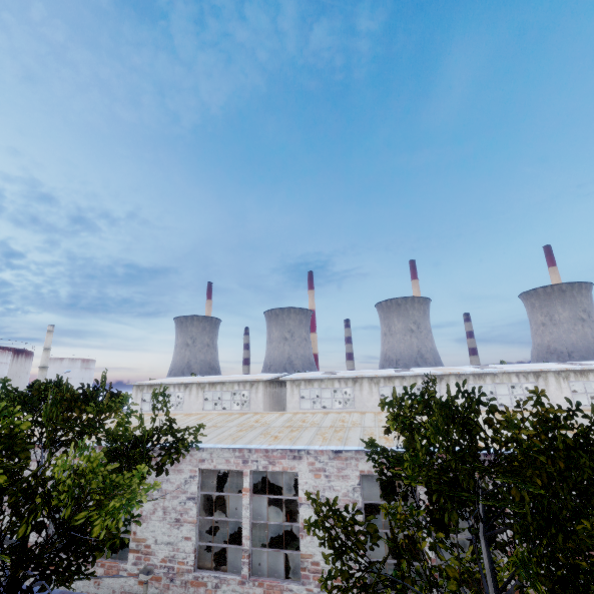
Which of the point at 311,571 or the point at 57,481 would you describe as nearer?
the point at 57,481

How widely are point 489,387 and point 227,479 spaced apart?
3759 centimetres

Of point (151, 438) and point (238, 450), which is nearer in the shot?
point (151, 438)

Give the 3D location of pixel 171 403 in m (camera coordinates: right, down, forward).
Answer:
(-17.63, 15.13, 44.63)

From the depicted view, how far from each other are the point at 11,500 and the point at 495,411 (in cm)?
949

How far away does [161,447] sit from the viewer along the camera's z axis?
27.1ft

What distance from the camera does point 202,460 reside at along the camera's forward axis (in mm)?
11552

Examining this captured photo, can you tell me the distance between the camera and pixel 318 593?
9.69 metres

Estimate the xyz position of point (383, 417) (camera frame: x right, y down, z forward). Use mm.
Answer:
(3928, 5580, 14744)

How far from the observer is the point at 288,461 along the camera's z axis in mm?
10876

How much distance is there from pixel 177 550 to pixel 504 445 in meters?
11.4

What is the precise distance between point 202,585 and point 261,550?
2.09 meters

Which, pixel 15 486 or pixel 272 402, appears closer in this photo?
pixel 15 486

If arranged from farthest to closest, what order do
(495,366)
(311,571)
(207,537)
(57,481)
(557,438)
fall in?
(495,366) → (207,537) → (311,571) → (57,481) → (557,438)

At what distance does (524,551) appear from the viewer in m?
4.10

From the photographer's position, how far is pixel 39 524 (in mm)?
6681

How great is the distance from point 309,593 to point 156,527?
5.64 metres

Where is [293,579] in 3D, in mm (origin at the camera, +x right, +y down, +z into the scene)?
(-111, 9318, 10484)

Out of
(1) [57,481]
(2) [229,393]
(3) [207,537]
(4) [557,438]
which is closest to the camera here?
(4) [557,438]

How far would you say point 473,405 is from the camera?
205 inches

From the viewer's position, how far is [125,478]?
6401mm

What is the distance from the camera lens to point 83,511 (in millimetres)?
5552

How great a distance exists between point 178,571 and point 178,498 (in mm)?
2181
